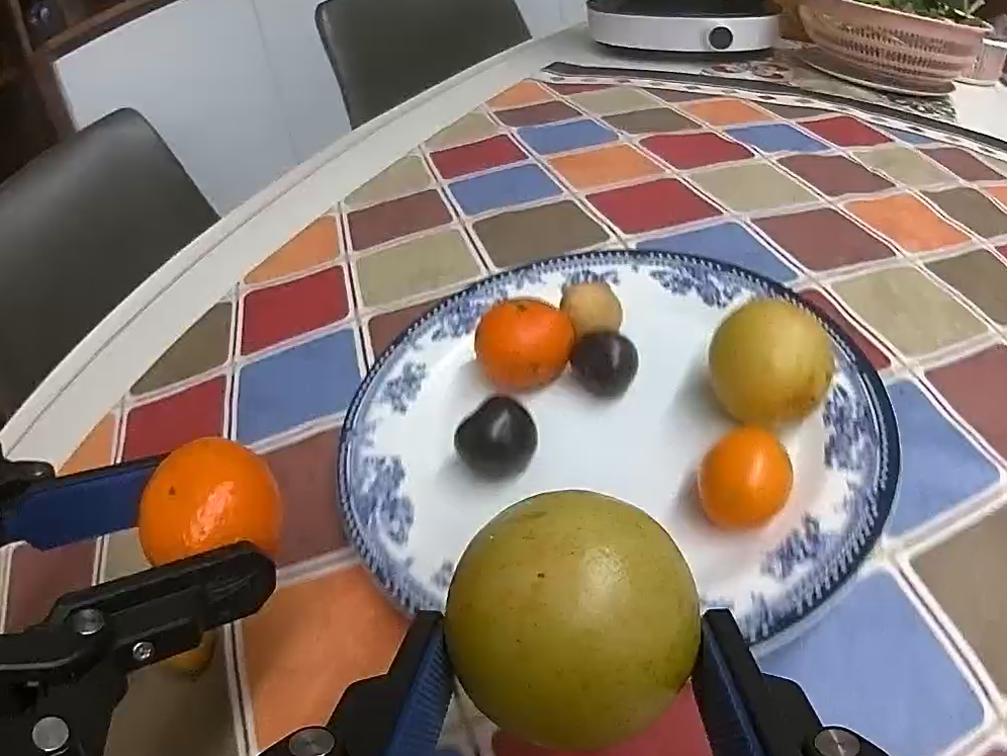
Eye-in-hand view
Estimate, in the real 3D scene, the distance from the large yellow-green fruit at (571, 621) to the plate at (856, 528). Use centimetres. Round it. Answer: 13 cm
The large yellow-green fruit at (571, 621): how wide (centimetres)? Round it. Answer: 5 cm
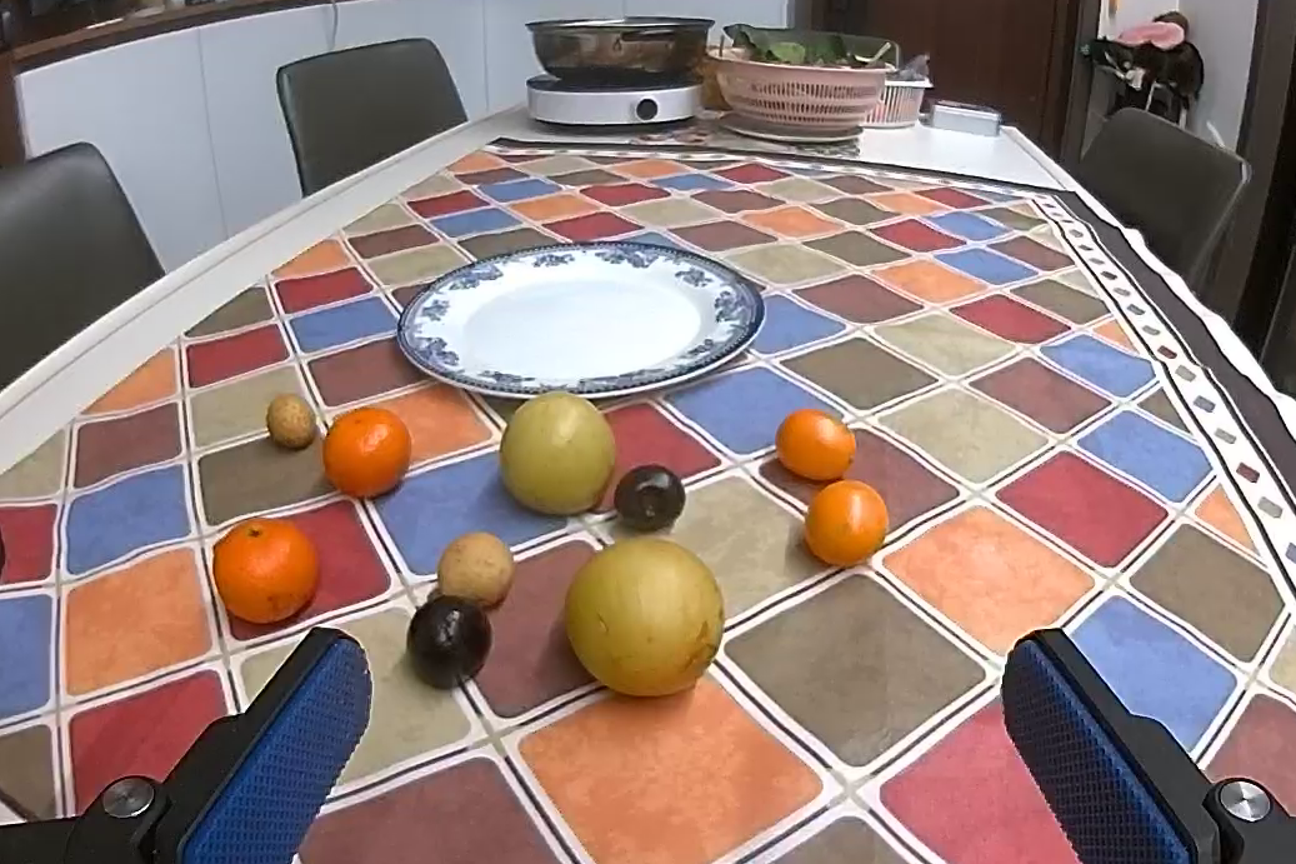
Estimate, in the real 3D scene, the distance from the dark plum at (449, 640) to the yellow-green fruit at (644, 618). Use centimetres. Round it. Answer: 6 cm
The yellow-green fruit at (644, 618): how wide (centimetres)? Round it. Answer: 5 cm
